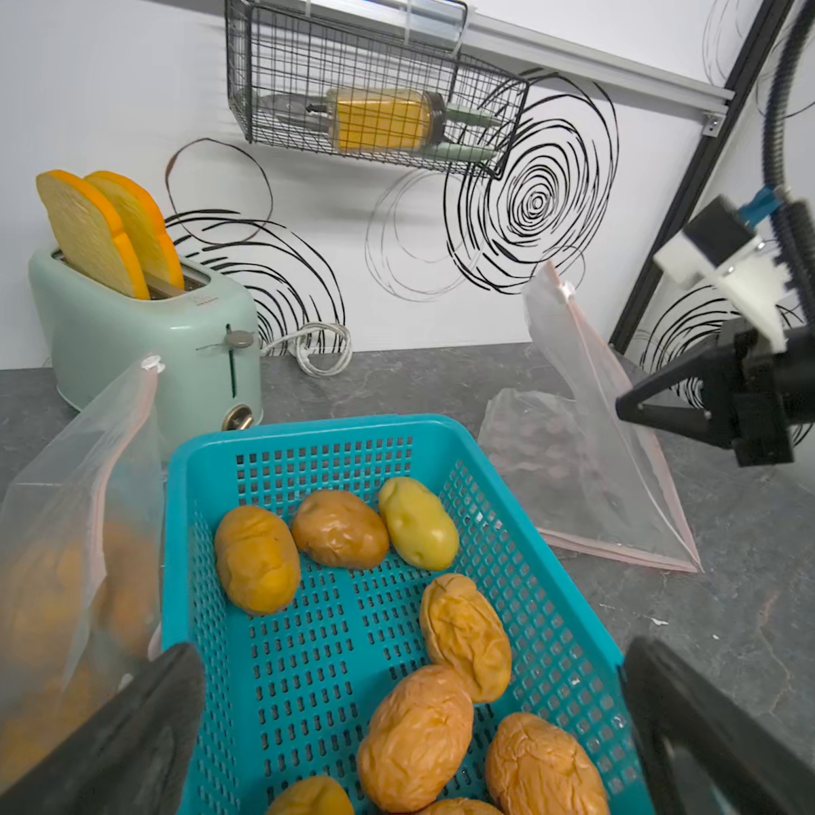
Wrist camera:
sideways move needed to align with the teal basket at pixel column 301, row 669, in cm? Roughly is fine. Should be 8 cm to the left.
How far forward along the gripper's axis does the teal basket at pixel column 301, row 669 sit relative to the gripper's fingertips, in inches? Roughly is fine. I'd say 7 in.
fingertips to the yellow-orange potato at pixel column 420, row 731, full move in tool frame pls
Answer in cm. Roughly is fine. You'd move 1 cm to the right, 20 cm down and 11 cm forward.
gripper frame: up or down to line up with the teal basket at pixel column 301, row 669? In the gripper's frame, the vertical direction toward the teal basket at pixel column 301, row 669 is down.
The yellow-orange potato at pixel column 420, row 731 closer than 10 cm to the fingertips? no
